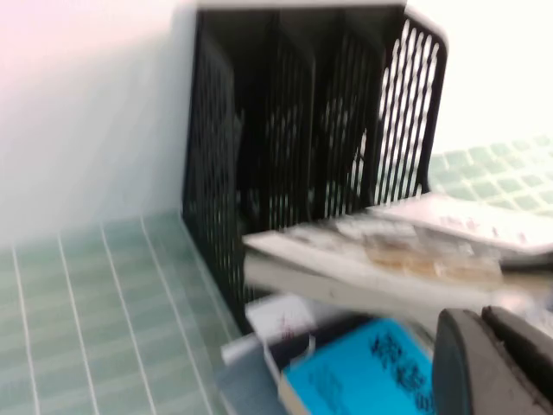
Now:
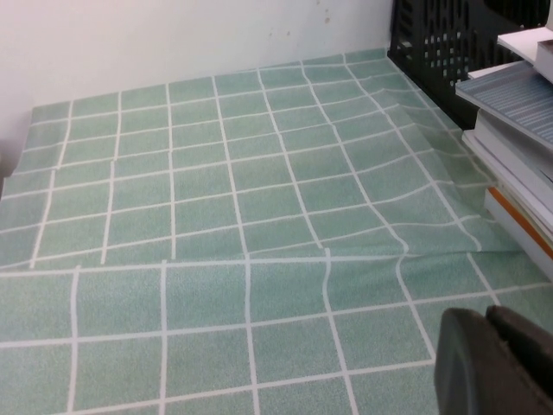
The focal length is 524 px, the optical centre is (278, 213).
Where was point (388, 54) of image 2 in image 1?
[180, 217]
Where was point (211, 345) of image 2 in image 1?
out of view
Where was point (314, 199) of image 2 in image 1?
out of view
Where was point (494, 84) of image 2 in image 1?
[233, 376]
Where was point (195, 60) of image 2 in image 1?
out of view
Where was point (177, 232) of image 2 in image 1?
out of view
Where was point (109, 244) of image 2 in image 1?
out of view
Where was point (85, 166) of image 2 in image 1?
out of view
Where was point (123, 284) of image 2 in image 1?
out of view
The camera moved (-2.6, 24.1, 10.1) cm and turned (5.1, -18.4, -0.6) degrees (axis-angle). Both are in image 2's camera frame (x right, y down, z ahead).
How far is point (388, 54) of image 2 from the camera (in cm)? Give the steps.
Match in image 1: (180, 217)
Lens distortion: small
With the camera's turn undone = (180, 217) rotated by (-5.1, 18.4, 0.6) degrees = (350, 264)
Disparity in y = 264 - 54 = 210 px
Pixels from centre = 264 - 213 = 51 px
Depth = (focal length · move down - pixels from centre · move ahead) / disparity = (524 · 24.1 - 51 · 10.1) / 210 = (12628.4 - 515.1) / 210 = 12113.3 / 210 = 57.7 cm
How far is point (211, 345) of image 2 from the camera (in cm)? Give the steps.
Match in image 1: out of view, so can't triangulate
Estimated depth ≈ 29.4 cm
